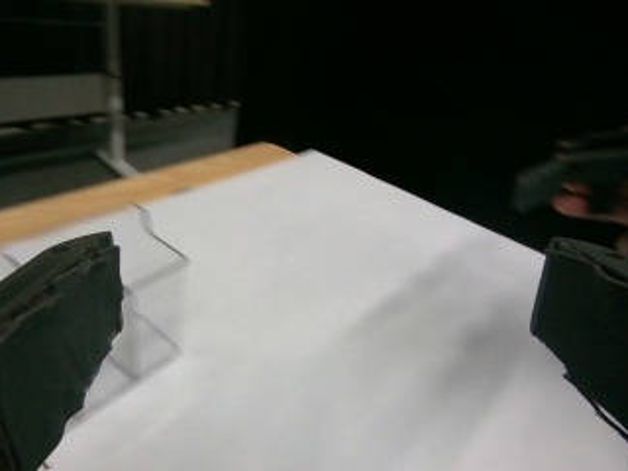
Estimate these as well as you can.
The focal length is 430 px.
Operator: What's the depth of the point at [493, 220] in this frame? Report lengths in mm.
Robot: 1197 millimetres
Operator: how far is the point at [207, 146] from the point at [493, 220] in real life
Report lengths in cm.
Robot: 149.7 centimetres
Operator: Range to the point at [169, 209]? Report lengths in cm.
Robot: 48.1 centimetres
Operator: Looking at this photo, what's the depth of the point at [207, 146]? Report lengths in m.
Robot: 2.181 metres
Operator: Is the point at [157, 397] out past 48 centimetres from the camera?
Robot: nope
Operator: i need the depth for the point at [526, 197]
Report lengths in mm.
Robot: 304 millimetres
